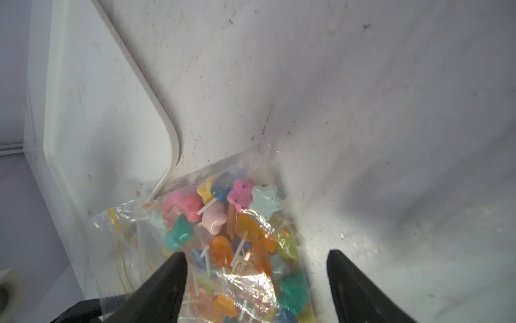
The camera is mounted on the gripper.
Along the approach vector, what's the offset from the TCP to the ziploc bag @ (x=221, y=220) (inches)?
approximately 1.8 in
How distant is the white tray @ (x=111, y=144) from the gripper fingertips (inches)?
approximately 10.3 in
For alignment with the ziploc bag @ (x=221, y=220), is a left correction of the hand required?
yes
